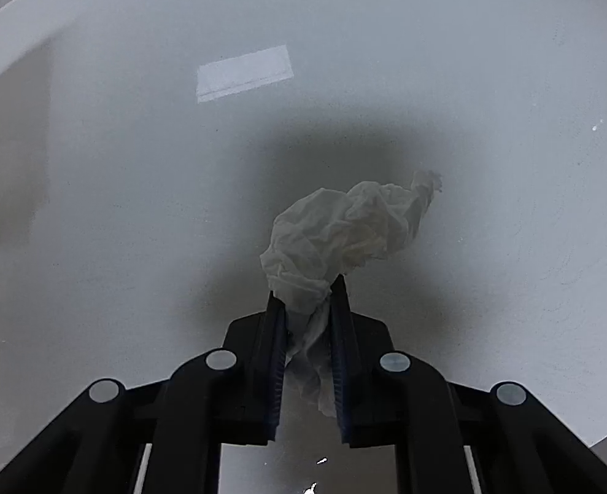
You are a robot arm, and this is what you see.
Of pixel column 142, row 403 and pixel column 372, row 98, the more distant from the viewpoint is pixel column 372, row 98.
The range from the camera to pixel column 189, row 70 is 225 millimetres.
Relative to the camera, pixel column 92, row 316 sits at a depth of 195 millimetres.
